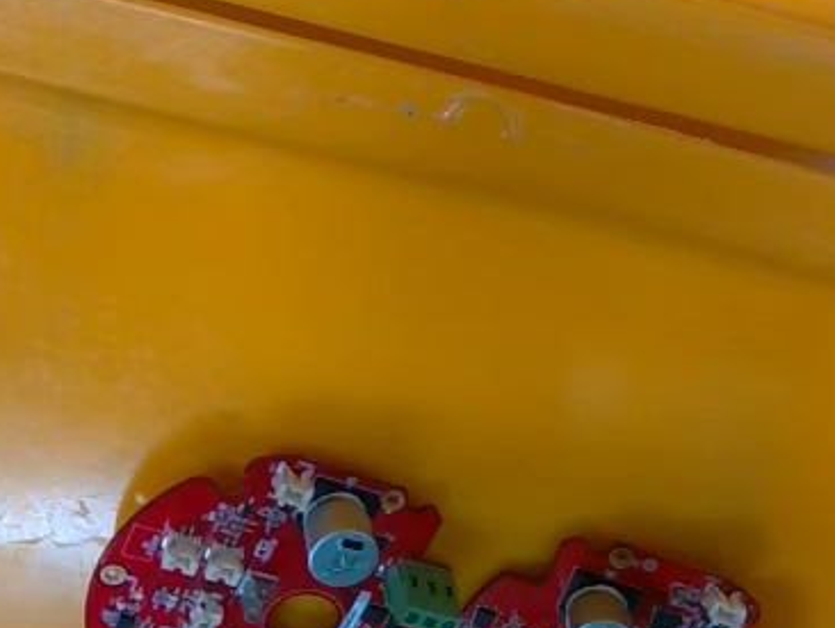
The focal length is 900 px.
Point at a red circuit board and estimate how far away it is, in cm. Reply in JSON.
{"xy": [135, 610], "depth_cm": 21.9}
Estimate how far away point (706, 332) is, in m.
0.208
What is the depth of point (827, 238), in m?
0.133
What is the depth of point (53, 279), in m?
0.205
